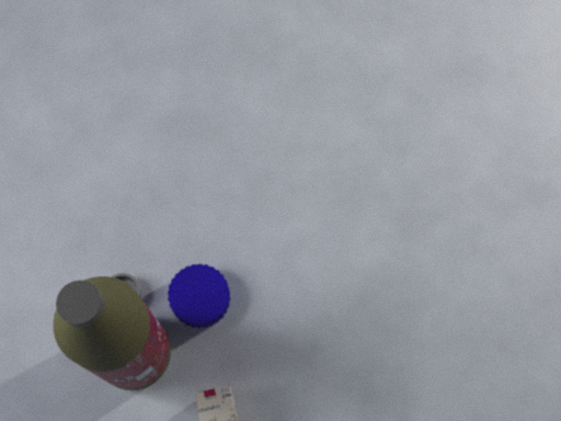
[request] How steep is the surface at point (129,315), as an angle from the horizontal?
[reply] 63 deg.
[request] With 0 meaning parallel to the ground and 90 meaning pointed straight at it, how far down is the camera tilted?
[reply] 71 deg.
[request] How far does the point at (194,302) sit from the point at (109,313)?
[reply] 17.8 centimeters.
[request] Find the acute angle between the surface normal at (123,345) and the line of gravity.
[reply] 63 deg.
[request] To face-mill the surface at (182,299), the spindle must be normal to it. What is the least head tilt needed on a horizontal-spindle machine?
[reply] 90 deg.
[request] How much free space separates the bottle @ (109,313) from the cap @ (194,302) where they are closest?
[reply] 1.6 centimeters.
